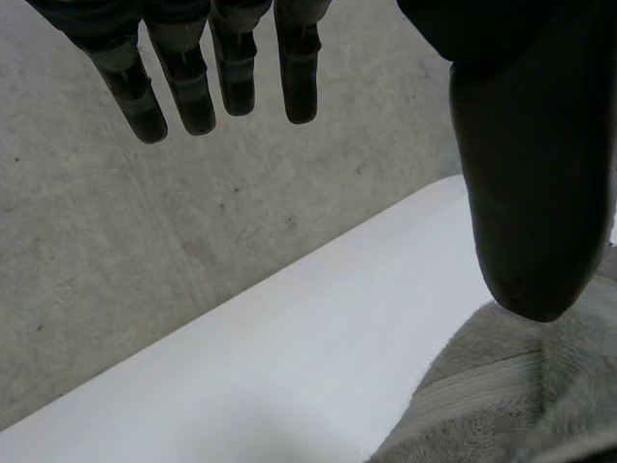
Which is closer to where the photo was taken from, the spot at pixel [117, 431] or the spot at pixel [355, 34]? spot at pixel [117, 431]
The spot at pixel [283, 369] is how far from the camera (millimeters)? 408
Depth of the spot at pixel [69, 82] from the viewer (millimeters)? 536
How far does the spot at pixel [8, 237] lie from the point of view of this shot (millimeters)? 499
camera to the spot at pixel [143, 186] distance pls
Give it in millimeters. 589
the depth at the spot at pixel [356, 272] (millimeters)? 590
